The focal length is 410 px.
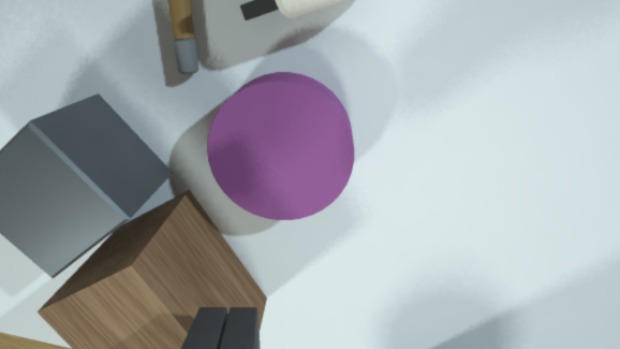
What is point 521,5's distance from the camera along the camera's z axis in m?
0.17

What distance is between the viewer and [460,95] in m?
0.18

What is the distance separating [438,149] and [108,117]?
0.15 m

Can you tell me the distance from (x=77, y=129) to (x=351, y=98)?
0.379 ft

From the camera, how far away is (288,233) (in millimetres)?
217

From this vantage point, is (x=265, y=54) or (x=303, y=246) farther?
(x=303, y=246)

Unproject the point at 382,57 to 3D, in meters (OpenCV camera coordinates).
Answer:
(0.031, -0.051, 0.180)

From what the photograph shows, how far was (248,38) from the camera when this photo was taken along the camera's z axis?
0.18m

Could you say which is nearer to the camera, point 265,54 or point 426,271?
point 265,54

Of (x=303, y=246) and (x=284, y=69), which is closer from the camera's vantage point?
(x=284, y=69)

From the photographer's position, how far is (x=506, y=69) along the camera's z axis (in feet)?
0.59

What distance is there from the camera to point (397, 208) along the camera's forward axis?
208 mm

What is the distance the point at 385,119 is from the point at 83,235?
0.14 metres

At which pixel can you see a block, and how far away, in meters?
(150,288), 0.153 meters

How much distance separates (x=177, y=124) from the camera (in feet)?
0.65

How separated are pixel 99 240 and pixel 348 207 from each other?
0.11 metres

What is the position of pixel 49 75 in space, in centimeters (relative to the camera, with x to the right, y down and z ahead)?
(-12.1, -4.6, 19.1)

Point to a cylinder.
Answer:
[281, 146]

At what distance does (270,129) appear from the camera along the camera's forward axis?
172 millimetres
